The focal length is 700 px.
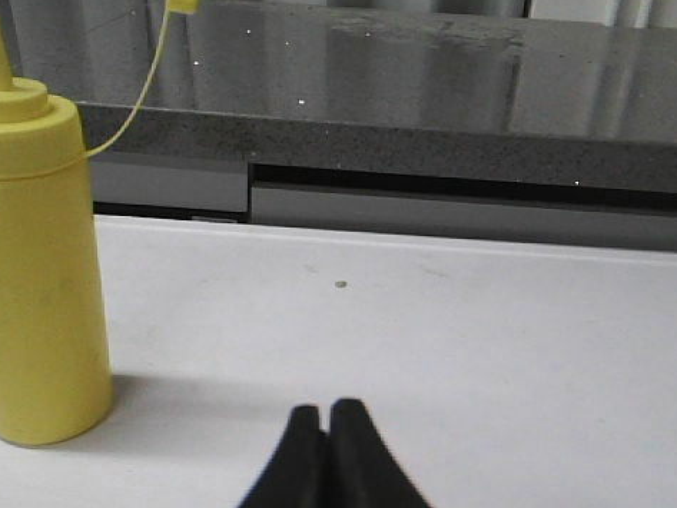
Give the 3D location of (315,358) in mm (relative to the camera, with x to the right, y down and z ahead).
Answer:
(-14, 65, 434)

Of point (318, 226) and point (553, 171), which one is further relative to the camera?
point (318, 226)

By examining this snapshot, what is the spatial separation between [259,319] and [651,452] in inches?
9.61

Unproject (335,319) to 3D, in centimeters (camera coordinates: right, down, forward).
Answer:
(-0.2, 4.4, 47.3)

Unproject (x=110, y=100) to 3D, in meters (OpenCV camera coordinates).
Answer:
(-0.183, -0.123, 0.567)

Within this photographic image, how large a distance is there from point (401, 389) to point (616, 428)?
118 mm

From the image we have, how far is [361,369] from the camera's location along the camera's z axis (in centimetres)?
42.6

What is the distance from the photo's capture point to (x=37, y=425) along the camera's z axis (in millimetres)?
344

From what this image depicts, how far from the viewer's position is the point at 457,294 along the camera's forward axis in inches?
20.14

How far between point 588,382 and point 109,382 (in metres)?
0.28

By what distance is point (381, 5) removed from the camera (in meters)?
1.15

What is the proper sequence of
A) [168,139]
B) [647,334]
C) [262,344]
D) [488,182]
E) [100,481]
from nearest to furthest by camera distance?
1. [100,481]
2. [262,344]
3. [647,334]
4. [168,139]
5. [488,182]

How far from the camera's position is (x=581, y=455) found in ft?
1.21

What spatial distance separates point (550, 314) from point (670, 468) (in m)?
0.15

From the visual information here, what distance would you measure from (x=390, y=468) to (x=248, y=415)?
30.4 cm

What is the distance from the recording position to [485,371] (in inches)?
16.96

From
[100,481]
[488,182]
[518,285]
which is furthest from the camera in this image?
[488,182]

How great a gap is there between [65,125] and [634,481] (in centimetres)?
31.8

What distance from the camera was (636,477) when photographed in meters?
0.36

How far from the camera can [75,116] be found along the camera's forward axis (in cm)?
30.7

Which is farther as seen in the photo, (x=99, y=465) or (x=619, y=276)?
(x=619, y=276)

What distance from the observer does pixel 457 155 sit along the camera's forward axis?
1.815 ft

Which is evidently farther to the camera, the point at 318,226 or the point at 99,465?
the point at 318,226
